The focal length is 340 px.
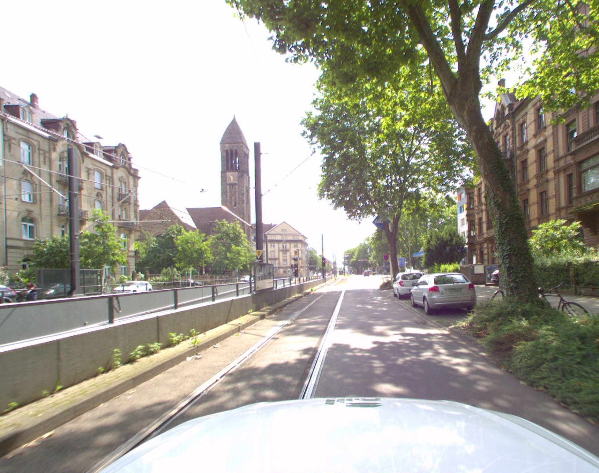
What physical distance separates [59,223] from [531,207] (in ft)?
153

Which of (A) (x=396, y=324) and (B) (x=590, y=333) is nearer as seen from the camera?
(B) (x=590, y=333)

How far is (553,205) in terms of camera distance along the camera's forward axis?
78.4 feet

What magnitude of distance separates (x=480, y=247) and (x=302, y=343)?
3767 centimetres

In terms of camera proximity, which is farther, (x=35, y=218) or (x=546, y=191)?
(x=35, y=218)

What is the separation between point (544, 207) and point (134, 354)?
100 feet

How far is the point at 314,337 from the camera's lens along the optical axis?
25.8 feet

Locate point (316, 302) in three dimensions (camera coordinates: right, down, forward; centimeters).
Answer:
(99, 345, 1770)

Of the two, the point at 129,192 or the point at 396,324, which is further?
the point at 129,192

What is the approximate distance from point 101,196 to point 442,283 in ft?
153

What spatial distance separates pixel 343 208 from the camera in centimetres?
3684

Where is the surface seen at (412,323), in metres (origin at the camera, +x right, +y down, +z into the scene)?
(3.33, 2.50, 9.34)

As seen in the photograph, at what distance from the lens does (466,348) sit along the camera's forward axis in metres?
6.01

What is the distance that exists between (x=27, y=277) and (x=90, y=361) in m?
31.3

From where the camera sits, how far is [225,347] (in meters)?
7.22

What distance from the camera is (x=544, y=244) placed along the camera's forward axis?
1775 centimetres

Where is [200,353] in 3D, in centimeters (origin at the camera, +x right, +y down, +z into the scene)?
(-189, 228, 681)

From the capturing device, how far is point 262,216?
585 inches

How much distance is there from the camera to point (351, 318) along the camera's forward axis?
10805 mm

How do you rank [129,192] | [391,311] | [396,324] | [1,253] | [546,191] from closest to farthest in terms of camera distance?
[396,324]
[391,311]
[129,192]
[546,191]
[1,253]

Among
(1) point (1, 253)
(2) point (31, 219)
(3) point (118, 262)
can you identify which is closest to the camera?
(3) point (118, 262)

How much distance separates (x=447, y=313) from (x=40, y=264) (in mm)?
34578

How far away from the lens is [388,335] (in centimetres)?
757
